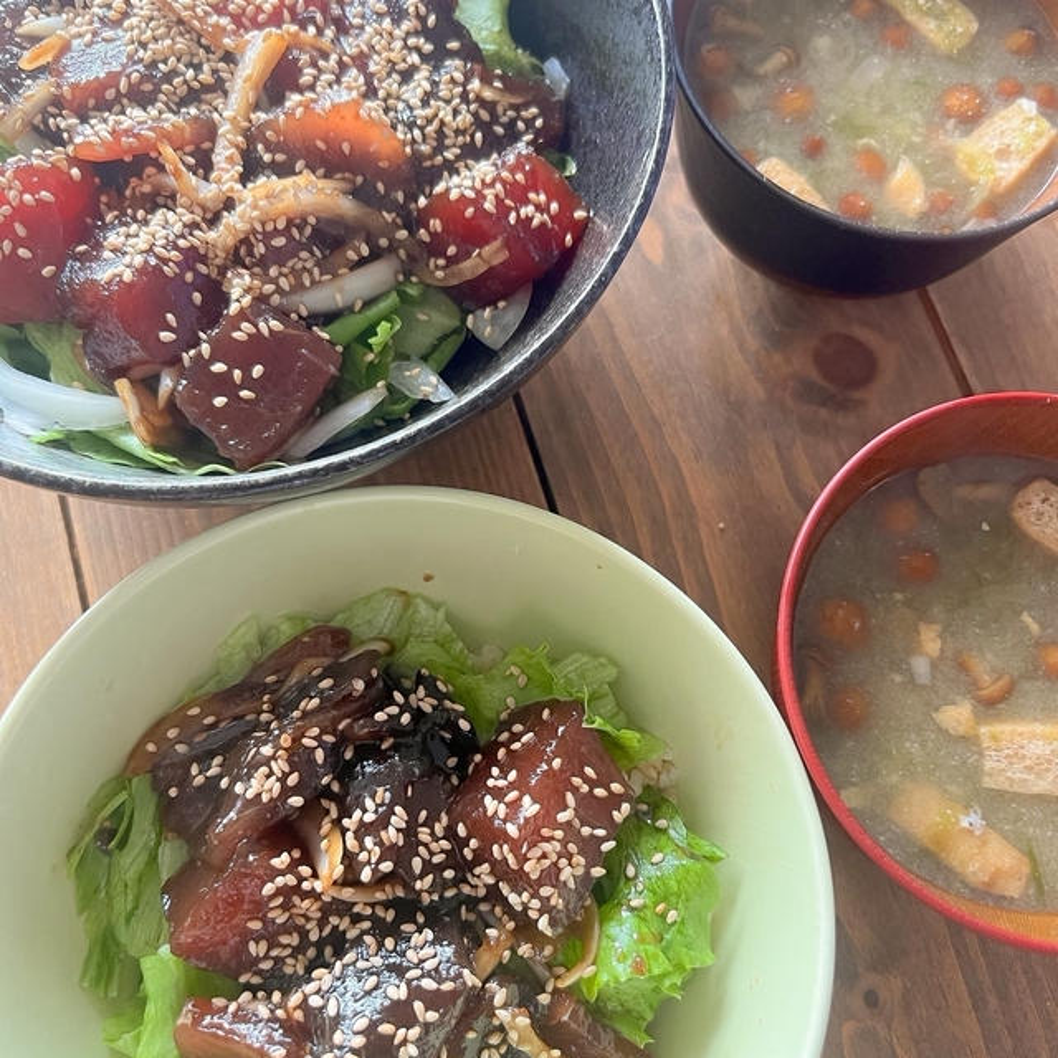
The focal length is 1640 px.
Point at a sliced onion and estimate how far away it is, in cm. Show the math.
Position in the image: (346, 288)
Endpoints: (286, 309), (399, 270)
Size in the image = sqrt((399 - 286)^2 + (309 - 270)^2) = 120 px
Physical size: about 2.3 cm
Depth = focal length * physical size / size in the image = 1640 * 2.3 / 120 = 31.4 cm
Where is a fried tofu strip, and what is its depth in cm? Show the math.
Position in the image: (959, 838)
Endpoints: (895, 792), (1025, 888)
Size in the image = sqrt((1025 - 895)^2 + (888 - 792)^2) = 162 px
Physical size: about 3.3 cm
Depth = focal length * physical size / size in the image = 1640 * 3.3 / 162 = 33.4 cm
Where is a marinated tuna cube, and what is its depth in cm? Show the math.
Position in the image: (541, 814)
Endpoints: (531, 923), (552, 701)
Size in the image = sqrt((552 - 531)^2 + (923 - 701)^2) = 223 px
Physical size: about 4.2 cm
Depth = focal length * physical size / size in the image = 1640 * 4.2 / 223 = 30.9 cm
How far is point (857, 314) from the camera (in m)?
0.37
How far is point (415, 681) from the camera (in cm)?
32.6
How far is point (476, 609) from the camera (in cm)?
33.6
